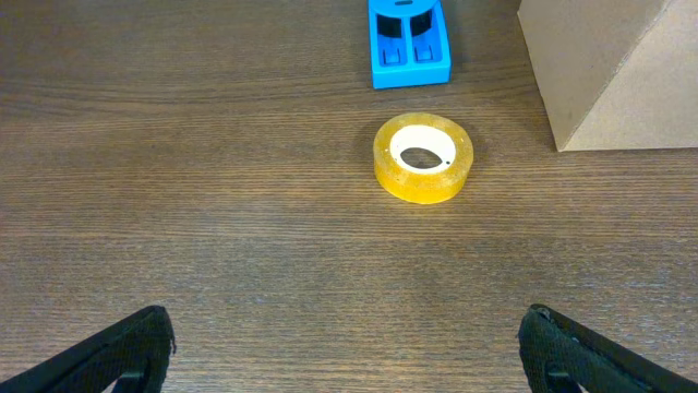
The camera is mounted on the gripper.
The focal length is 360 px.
(1) How far do you have to raise or lower the gripper, in its own frame, to point straight at the yellow tape roll at column 425, row 131? Answer in a sentence.
Solution: Offset is 14 millimeters up.
(2) Left or right: which way must the jaws travel to line up with the yellow tape roll at column 425, row 131? Tell me briefly.
Solution: Right, as far as I can tell.
(3) Tell me whether the jaws would still fall short of the yellow tape roll at column 425, row 131 once pushed 300 millimeters along their axis. Answer yes or no.
Solution: no
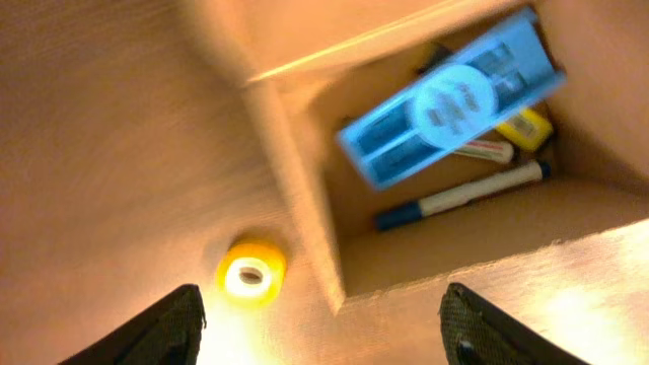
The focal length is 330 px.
(4) How far do you have to raise or lower the gripper, in its own frame, to point straight at the yellow highlighter at column 525, row 130? Answer in a sentence.
Solution: Offset is 1 millimeter up.
(5) Left or right: which way must the jaws travel to line up with the yellow highlighter at column 525, row 130? Tell me briefly.
Solution: Right, as far as I can tell.
(6) Tell me whether the jaws would still fall short of the yellow highlighter at column 525, row 130 once pushed 300 millimeters along their axis. Answer yes or no.
Solution: no
